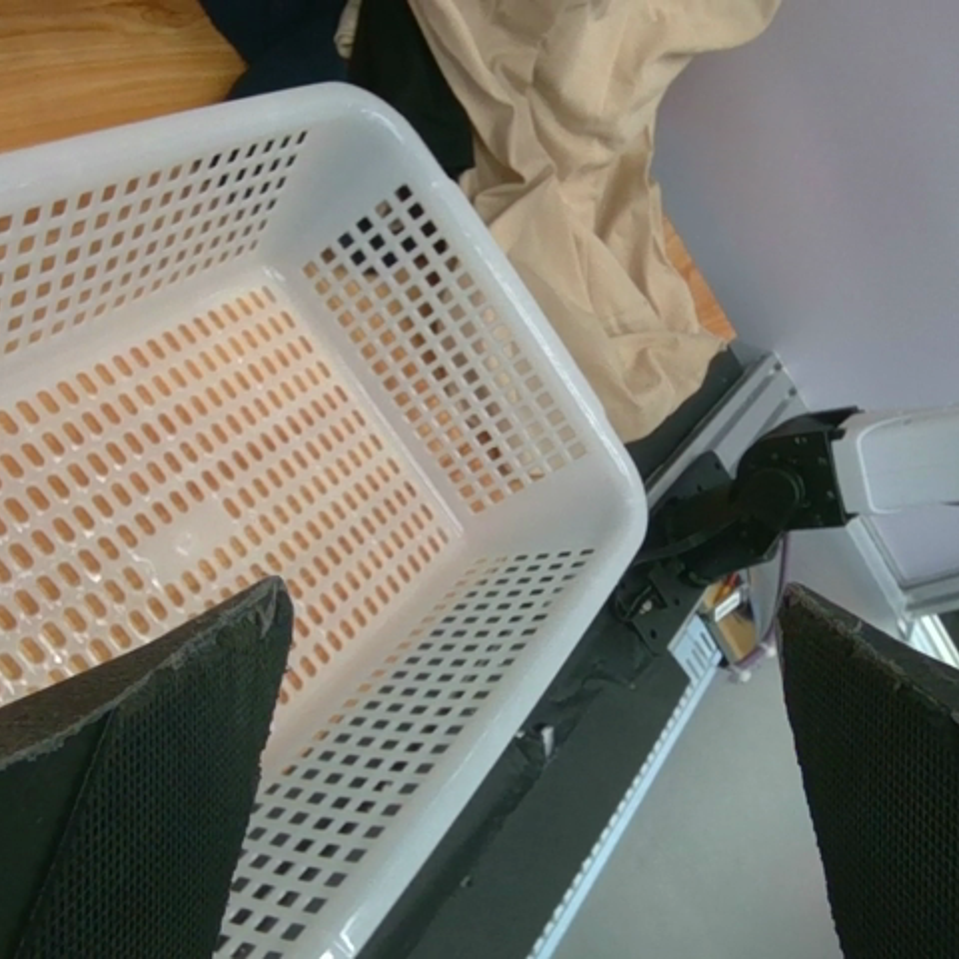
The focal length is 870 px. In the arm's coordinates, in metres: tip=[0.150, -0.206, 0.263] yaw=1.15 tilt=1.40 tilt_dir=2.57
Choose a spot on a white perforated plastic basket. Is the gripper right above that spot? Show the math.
White perforated plastic basket: pixel (124, 368)
Spot straight below the gripper: (71, 761)
Offset right in the image: about -0.018 m, ignoring height (the point only appears right of the landing spot because of the viewpoint)
Offset up in the image: about 0.168 m
Image right, in the arm's axes = (cos(yaw), sin(yaw)) = (cos(1.15), sin(1.15)) = (0.408, 0.913)
Image up, in the arm's axes = (-sin(yaw), cos(yaw)) = (-0.913, 0.408)
Move = offset right * image right + offset up * image up = -0.018 * (0.408, 0.913) + 0.168 * (-0.913, 0.408) = (-0.161, 0.052) m
Goal = tip + move = (0.150, -0.206) + (-0.161, 0.052) = (-0.011, -0.154) m
Length of the move = sqrt((-0.161)^2 + 0.052^2) = 0.169 m
Lined up (within 0.02 m)? 0.169 >= 0.02, so no
